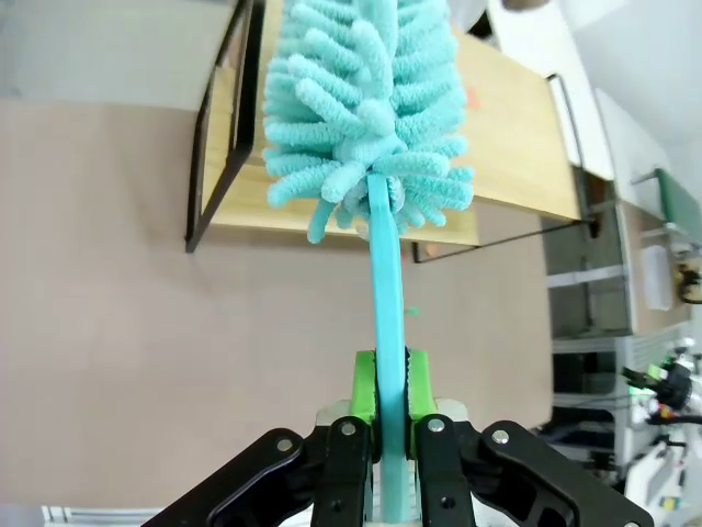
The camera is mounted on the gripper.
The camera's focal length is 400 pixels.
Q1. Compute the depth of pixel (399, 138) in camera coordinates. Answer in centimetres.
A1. 11.9

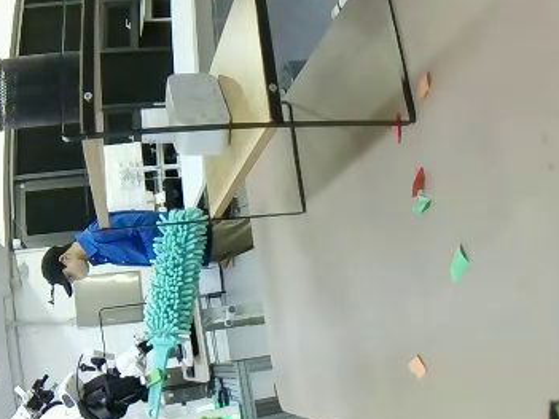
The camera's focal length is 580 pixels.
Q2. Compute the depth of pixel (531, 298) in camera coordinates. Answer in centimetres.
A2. 43.6

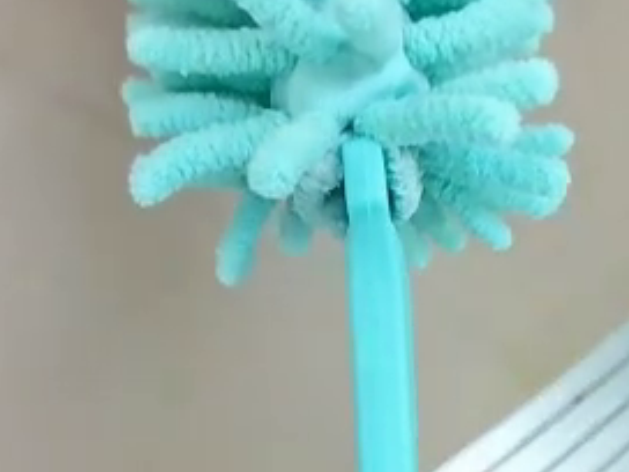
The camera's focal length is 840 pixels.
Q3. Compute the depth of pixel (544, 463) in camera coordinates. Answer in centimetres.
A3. 61.3

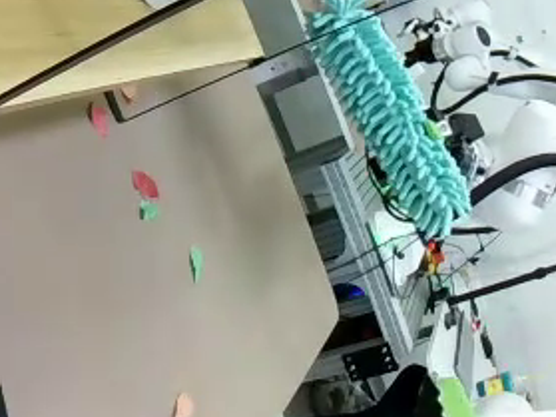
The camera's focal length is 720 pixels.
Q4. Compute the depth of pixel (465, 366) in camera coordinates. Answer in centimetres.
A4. 253.4

